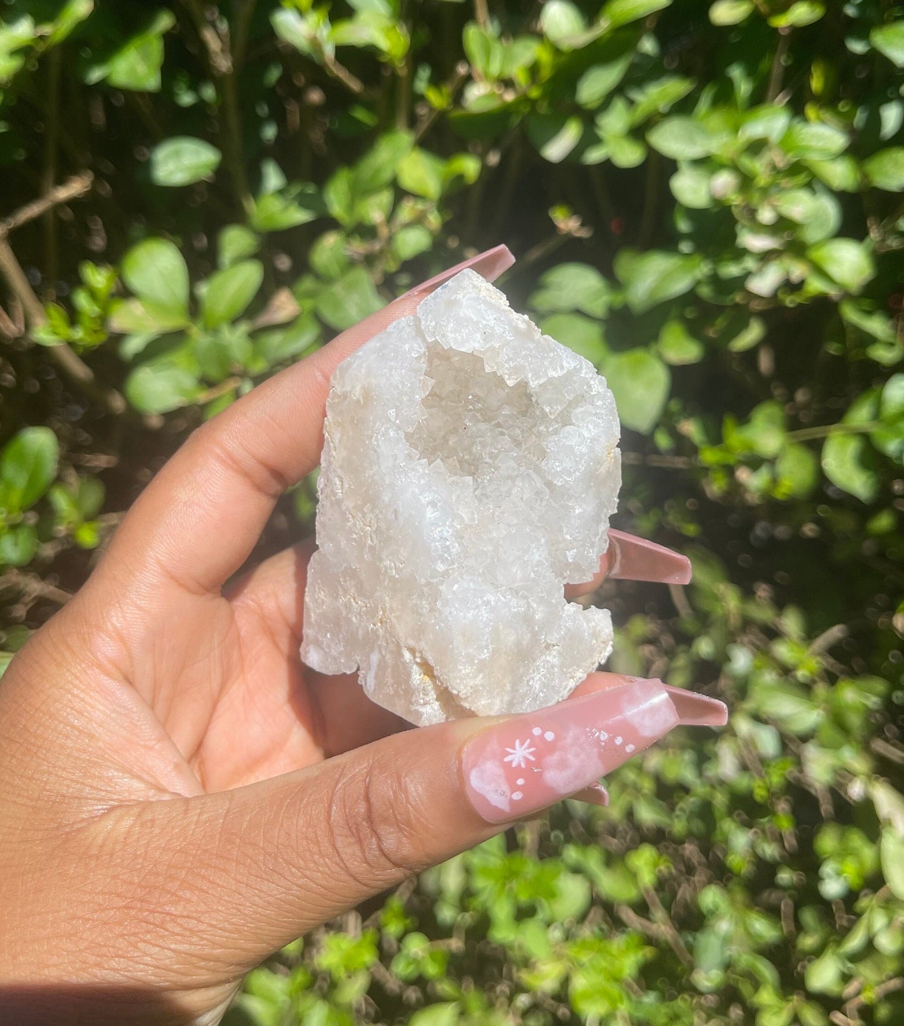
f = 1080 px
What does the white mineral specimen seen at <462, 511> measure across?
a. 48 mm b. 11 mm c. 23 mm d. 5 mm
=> a
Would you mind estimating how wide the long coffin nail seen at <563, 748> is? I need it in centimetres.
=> 1.3 cm
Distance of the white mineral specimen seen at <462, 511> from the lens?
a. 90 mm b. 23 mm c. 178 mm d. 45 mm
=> c
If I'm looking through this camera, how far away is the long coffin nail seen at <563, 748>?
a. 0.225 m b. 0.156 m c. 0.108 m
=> b
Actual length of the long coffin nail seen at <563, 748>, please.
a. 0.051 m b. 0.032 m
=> b
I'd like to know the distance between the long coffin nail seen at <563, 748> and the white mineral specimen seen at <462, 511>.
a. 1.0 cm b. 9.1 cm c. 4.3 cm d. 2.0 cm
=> c
